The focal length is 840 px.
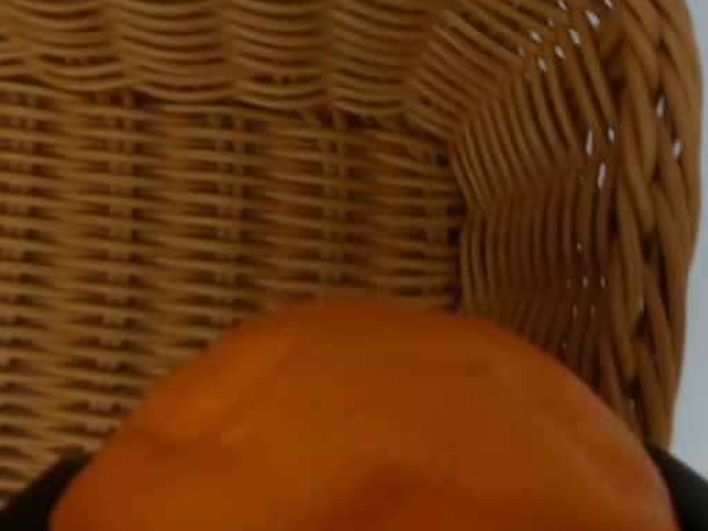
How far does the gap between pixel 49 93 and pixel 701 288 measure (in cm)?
18.7

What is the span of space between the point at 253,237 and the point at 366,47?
6.0 centimetres

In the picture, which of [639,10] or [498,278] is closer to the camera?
[639,10]

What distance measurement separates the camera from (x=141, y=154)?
0.23 metres

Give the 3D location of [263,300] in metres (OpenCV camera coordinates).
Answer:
(-0.025, 0.010, 0.235)

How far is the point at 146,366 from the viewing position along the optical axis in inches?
9.21

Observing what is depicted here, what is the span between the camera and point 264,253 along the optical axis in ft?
0.77

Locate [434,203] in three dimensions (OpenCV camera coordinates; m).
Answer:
(0.022, -0.017, 0.236)

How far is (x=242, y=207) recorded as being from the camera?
0.23 meters

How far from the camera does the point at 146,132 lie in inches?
9.07

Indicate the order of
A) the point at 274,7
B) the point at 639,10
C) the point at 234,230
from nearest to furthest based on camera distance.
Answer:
1. the point at 639,10
2. the point at 274,7
3. the point at 234,230

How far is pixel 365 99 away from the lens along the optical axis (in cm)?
22.7

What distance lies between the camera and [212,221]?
23.2 centimetres

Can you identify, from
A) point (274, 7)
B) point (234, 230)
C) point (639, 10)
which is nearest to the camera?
point (639, 10)

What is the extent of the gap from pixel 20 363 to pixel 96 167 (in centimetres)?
5.8

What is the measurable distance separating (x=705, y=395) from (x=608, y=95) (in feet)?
0.35

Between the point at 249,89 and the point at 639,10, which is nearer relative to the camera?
the point at 639,10

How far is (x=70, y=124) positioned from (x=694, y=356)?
18.4 cm

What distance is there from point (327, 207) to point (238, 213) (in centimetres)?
2.5

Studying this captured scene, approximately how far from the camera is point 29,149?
22.9cm

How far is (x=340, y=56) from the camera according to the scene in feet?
0.71

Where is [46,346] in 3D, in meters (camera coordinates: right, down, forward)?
(-0.085, 0.022, 0.232)
